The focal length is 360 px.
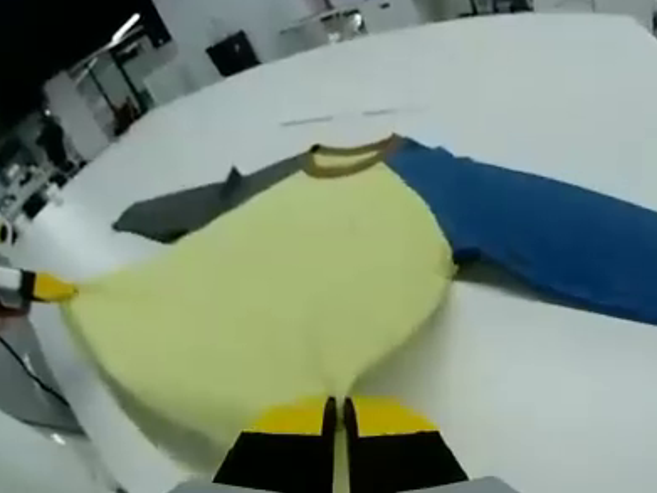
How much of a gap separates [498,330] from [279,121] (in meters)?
0.57

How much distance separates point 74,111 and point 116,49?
117.3cm

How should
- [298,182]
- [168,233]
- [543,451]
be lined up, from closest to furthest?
[543,451] → [298,182] → [168,233]

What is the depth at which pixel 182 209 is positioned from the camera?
541 millimetres

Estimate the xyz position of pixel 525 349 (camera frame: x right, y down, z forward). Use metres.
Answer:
(0.123, 0.065, 0.193)

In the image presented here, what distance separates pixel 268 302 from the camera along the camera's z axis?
0.30m

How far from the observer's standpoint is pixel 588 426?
140 millimetres

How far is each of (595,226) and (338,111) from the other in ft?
1.50

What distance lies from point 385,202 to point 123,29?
198.60 inches

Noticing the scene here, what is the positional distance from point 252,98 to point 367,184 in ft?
2.23

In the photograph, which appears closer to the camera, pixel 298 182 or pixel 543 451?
pixel 543 451

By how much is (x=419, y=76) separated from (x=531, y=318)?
51.5cm

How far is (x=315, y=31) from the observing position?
285.8 cm

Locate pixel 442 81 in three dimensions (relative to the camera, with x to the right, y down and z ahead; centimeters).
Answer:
(18.9, -27.4, 52.7)

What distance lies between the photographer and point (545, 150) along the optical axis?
312mm

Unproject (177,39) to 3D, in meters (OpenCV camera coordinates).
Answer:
(-1.559, -2.088, 2.948)

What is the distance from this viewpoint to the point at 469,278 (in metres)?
0.25

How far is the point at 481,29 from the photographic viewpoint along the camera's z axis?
2.299 ft

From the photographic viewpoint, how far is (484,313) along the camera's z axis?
0.22 m

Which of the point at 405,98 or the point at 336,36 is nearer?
the point at 405,98

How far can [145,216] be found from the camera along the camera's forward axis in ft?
1.95

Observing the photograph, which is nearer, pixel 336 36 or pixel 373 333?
pixel 373 333

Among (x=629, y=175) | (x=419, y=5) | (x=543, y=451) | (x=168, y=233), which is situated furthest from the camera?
(x=419, y=5)
